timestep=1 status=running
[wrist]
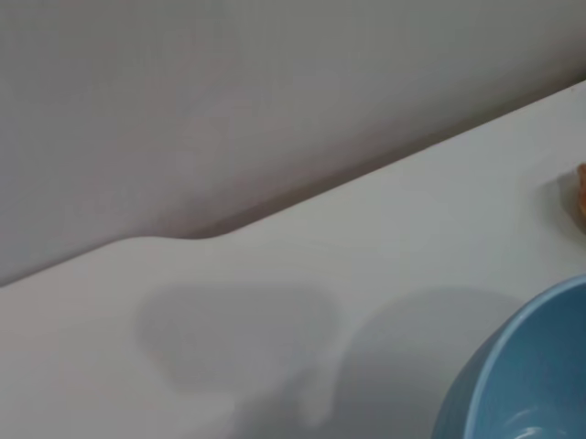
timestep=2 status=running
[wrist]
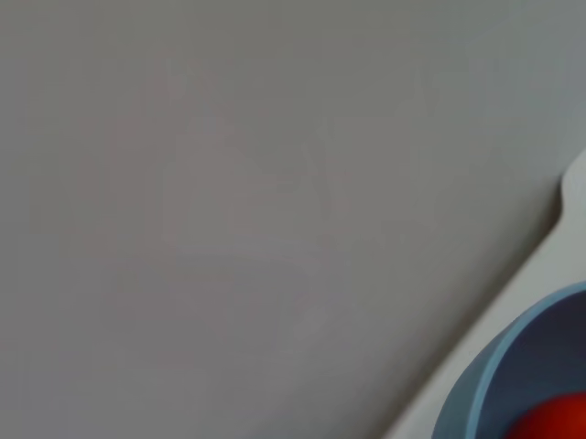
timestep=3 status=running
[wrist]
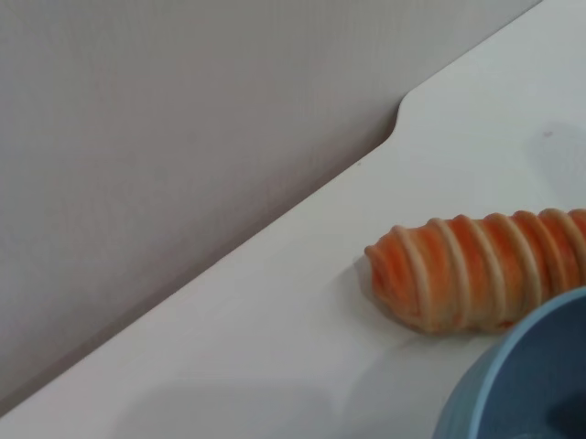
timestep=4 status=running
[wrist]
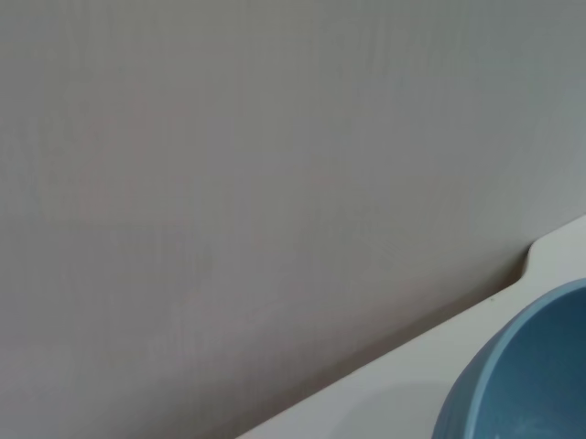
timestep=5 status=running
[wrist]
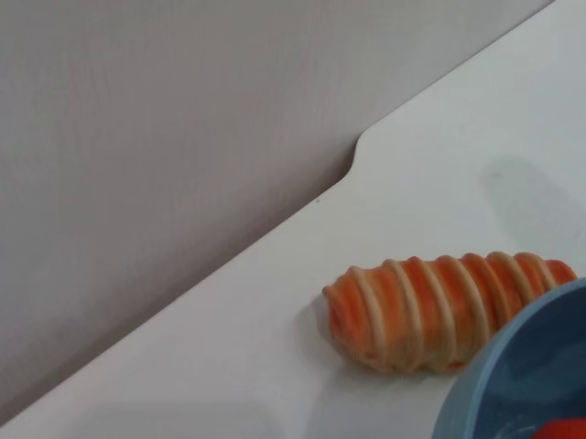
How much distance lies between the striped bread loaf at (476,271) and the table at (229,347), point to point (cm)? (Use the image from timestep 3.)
13.3 cm
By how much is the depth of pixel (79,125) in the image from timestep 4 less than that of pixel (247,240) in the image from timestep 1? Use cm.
13.2 cm
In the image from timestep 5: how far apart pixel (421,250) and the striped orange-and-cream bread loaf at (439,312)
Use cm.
8.2 cm
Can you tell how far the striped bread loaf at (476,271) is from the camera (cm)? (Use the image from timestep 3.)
28.0 cm
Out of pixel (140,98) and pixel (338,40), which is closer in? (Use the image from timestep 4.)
pixel (140,98)
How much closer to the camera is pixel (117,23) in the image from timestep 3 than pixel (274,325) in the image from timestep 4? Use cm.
8.6 cm
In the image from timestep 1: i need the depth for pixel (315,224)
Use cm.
32.9 cm
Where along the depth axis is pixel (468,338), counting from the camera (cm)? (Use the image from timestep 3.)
29.7 cm
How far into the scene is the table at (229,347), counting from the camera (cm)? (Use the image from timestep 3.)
29.6 cm
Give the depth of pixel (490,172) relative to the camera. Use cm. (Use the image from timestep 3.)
37.5 cm
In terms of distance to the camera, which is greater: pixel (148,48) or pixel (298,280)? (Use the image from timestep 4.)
pixel (298,280)
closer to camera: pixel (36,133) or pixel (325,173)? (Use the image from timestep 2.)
pixel (36,133)
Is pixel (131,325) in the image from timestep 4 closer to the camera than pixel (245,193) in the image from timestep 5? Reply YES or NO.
YES
